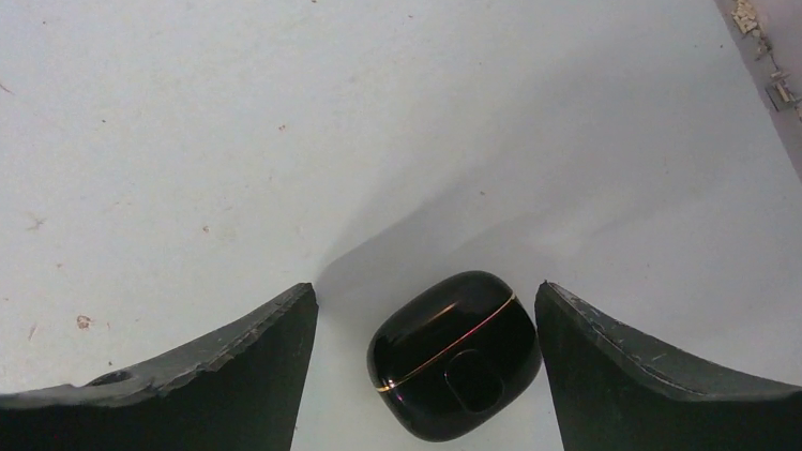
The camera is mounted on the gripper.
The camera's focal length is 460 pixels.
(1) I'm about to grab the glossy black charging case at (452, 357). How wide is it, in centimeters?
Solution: Somewhere near 4.9 centimeters.
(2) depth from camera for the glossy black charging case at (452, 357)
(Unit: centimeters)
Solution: 13.3 centimeters or so.
